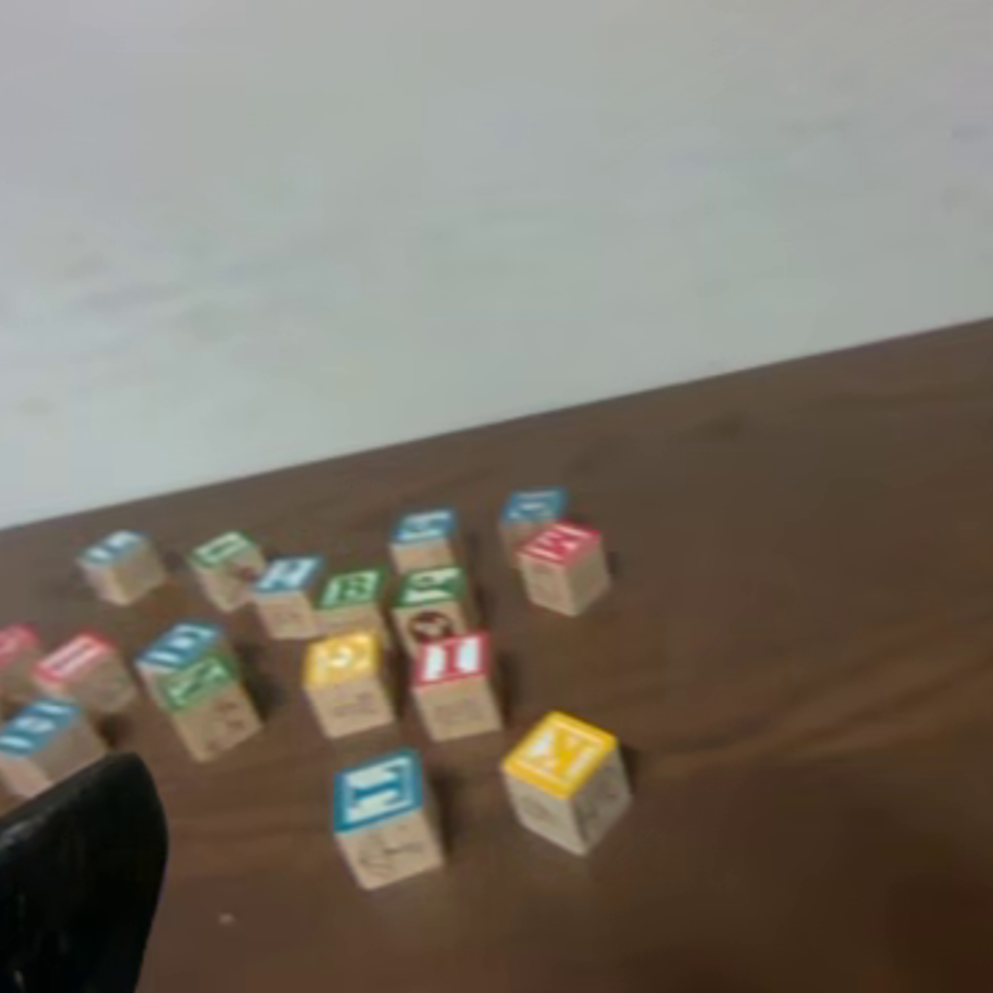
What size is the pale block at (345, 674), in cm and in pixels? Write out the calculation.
Real size: about 4.0 cm
Edge pixels: (336, 639), (359, 730)
Size in pixels = sqrt((359 - 336)^2 + (730 - 639)^2) = 94 px
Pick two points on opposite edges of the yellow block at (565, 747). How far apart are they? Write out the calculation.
Real size: about 2.8 cm
Edge pixels: (532, 783), (587, 725)
Size in pixels = sqrt((587 - 532)^2 + (783 - 725)^2) = 80 px
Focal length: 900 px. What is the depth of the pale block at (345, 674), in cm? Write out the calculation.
Distance = focal length * real size / size in pixels = 900 * 4.0 / 94 = 38.3 cm
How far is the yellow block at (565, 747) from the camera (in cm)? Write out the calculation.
Distance = focal length * real size / size in pixels = 900 * 2.8 / 80 = 31.5 cm
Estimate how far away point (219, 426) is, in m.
0.62
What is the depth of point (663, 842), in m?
0.30
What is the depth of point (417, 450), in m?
0.62
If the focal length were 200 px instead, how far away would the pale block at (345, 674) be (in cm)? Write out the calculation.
Distance = focal length * real size / size in pixels = 200 * 4.0 / 94 = 8.5 cm
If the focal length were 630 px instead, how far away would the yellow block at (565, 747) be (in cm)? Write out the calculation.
Distance = focal length * real size / size in pixels = 630 * 2.8 / 80 = 22.1 cm
